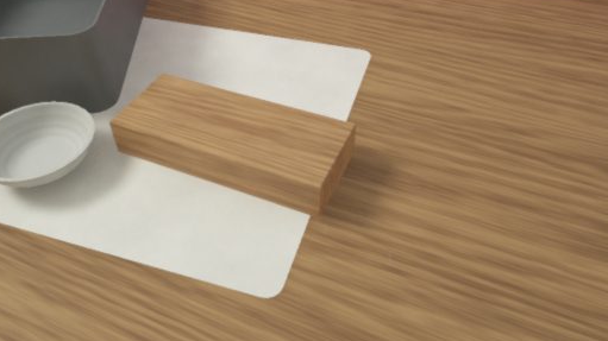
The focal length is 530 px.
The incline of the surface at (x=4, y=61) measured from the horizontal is 90°.
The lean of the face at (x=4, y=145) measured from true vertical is 45°.
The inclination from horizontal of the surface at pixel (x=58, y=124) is 47°.
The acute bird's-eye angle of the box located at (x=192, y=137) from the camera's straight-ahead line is 67°.
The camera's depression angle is 45°.
